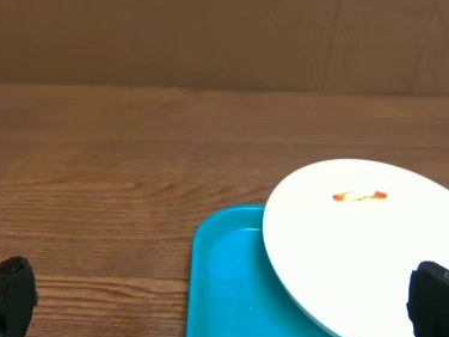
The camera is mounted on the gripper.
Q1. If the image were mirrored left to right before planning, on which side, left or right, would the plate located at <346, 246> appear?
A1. Left.

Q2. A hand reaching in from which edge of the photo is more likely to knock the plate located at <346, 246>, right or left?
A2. Right.

